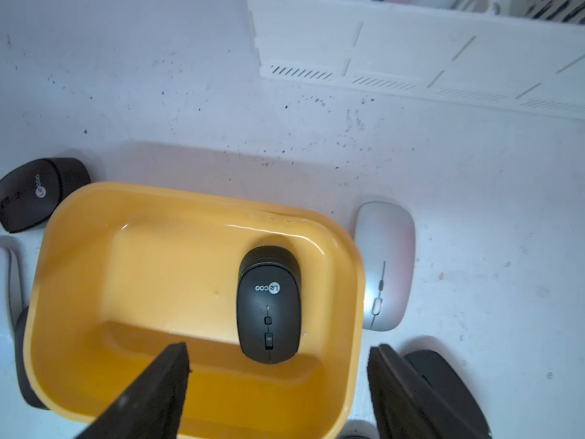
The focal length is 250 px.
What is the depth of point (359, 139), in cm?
25.1
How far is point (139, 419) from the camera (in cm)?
6.6
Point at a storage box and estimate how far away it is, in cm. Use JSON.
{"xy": [134, 262], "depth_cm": 24.7}
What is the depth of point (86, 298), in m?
0.23
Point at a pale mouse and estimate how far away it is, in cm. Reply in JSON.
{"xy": [384, 266], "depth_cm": 21.8}
